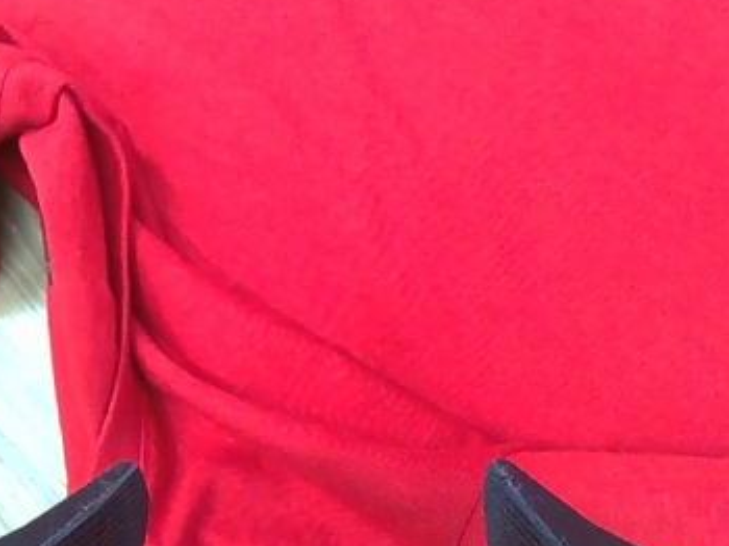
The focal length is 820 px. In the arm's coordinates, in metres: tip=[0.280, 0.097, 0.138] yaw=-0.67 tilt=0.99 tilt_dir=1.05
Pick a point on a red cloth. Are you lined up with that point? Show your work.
Red cloth: pixel (428, 176)
Where the gripper would land if it went straight down: (401, 471)
Gap right in the image: about 0.008 m
Gap up in the image: about 0.097 m
Image right, in the arm's axes = (cos(yaw), sin(yaw)) = (cos(-0.67), sin(-0.67)) = (0.784, -0.621)
Image up, in the arm's axes = (-sin(yaw), cos(yaw)) = (0.621, 0.784)
Move = gap right * image right + gap up * image up = 0.008 * (0.784, -0.621) + 0.097 * (0.621, 0.784) = (0.067, 0.071) m
New position = tip + move = (0.280, 0.097) + (0.067, 0.071) = (0.347, 0.168) m
Length of the move = sqrt(0.067^2 + 0.071^2) = 0.098 m
Lined up (within 0.02 m)? 0.098 >= 0.02, so no
